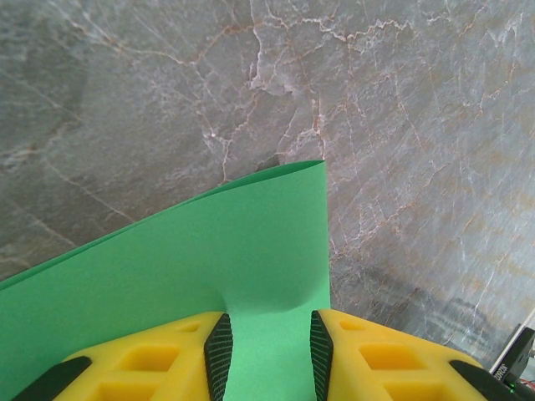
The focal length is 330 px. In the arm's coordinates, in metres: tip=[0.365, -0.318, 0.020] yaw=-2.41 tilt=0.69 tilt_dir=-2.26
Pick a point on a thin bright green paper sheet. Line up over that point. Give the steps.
Thin bright green paper sheet: pixel (240, 250)
Where the gripper would land: (254, 311)
Error right in the image ≈ -0.004 m
Error up in the image ≈ 0.022 m
Image right, in the arm's axes = (cos(yaw), sin(yaw)) = (cos(-2.41), sin(-2.41)) = (-0.744, -0.668)
Image up, in the arm's axes = (-sin(yaw), cos(yaw)) = (0.668, -0.744)
Move = error right · image right + error up · image up = -0.004 · (-0.744, -0.668) + 0.022 · (0.668, -0.744) = (0.018, -0.014) m
Goal = tip + move = (0.365, -0.318) + (0.018, -0.014) = (0.383, -0.332) m
Length of the move = √(0.018² + (-0.014)²) = 0.023 m
Lined up before the move (within 0.02 m)? 0.023 ≥ 0.02, so no
